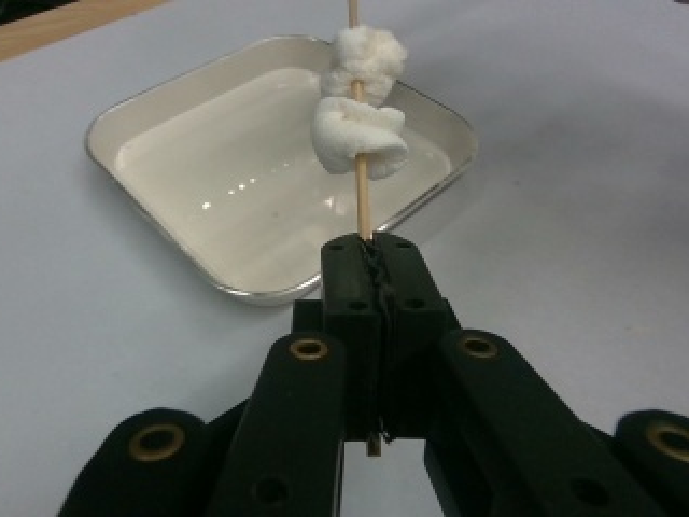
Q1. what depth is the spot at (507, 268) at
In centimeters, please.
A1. 20.6

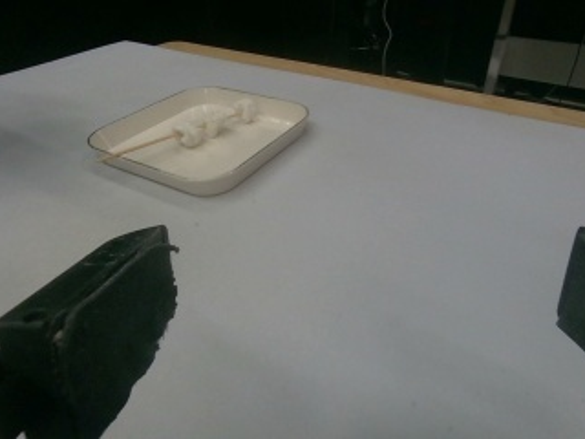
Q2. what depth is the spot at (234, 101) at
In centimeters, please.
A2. 41.4

